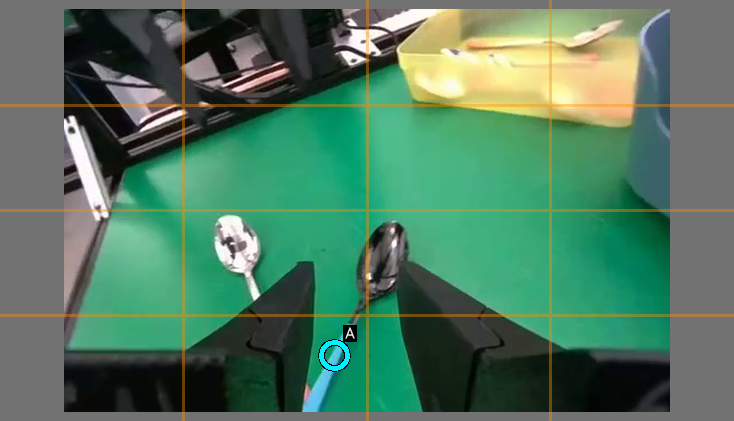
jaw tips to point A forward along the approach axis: 0.125 m
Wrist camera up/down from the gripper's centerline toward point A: down
